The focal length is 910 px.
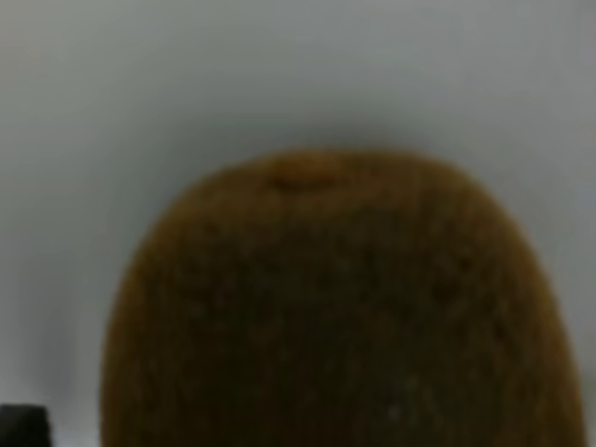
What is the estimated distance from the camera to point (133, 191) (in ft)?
0.399

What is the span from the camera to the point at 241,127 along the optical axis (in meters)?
0.118

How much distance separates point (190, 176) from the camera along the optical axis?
12.1cm

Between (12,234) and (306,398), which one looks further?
(12,234)

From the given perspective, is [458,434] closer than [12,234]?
Yes

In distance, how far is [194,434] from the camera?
0.104m

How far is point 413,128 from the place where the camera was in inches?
4.63

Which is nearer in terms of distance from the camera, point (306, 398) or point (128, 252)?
point (306, 398)

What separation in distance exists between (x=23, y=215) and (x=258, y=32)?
0.133 ft

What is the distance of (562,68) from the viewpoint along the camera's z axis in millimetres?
116

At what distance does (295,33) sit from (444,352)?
4.3cm

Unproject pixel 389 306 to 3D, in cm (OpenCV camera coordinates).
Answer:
(1.0, 0.9, 10.2)

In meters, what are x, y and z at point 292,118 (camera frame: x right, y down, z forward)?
(-0.001, -0.014, 0.118)

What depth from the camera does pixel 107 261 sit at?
0.410ft

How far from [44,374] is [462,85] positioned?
2.77 inches

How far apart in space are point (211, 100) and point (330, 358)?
0.124 ft

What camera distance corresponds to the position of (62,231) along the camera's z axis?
124 mm

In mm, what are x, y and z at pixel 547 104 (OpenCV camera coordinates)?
(32, -15, 117)

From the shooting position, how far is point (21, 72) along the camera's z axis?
0.387 feet

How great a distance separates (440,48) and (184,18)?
3.2cm
